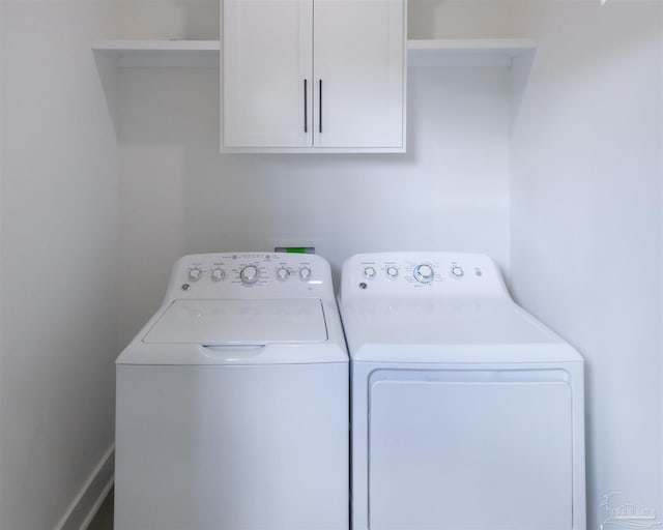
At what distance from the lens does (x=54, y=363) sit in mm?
1398

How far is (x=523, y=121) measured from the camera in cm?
175

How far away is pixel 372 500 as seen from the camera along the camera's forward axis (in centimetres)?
115

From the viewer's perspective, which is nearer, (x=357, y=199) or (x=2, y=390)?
(x=2, y=390)

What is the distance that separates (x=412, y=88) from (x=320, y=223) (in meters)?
0.71

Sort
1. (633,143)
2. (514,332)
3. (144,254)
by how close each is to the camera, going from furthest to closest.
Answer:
(144,254) > (514,332) > (633,143)

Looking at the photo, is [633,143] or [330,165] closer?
[633,143]

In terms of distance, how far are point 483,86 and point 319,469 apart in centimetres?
166

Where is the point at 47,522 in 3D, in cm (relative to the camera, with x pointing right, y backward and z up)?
(-88, -136, -80)

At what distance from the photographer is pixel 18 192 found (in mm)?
1186

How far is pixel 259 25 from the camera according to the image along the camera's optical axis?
158 centimetres

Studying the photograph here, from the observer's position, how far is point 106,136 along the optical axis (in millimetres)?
1766

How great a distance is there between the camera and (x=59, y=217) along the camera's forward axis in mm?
1407

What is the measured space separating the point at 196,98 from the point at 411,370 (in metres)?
1.48

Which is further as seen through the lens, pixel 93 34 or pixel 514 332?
pixel 93 34

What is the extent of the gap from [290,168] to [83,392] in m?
1.20

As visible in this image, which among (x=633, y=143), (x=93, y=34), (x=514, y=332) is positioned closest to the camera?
(x=633, y=143)

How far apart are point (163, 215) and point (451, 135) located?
1318 mm

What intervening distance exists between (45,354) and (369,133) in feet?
4.24

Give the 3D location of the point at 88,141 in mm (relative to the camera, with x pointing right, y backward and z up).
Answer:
(-888, -1609, 452)

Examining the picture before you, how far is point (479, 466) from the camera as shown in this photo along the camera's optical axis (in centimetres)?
114

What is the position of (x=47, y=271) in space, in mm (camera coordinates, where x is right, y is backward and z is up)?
(-866, -1342, -21)

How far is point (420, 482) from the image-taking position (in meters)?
1.15
